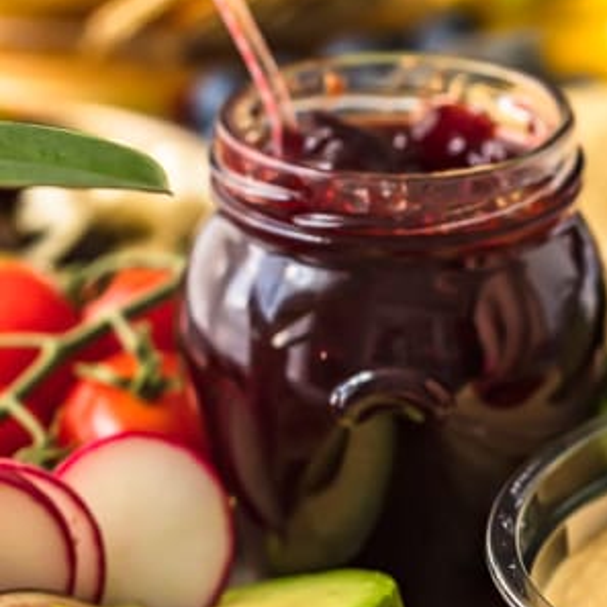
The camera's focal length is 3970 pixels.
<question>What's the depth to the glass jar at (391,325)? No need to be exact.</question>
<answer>58 cm.</answer>
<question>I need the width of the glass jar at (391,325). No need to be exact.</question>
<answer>Maybe 6 cm.</answer>
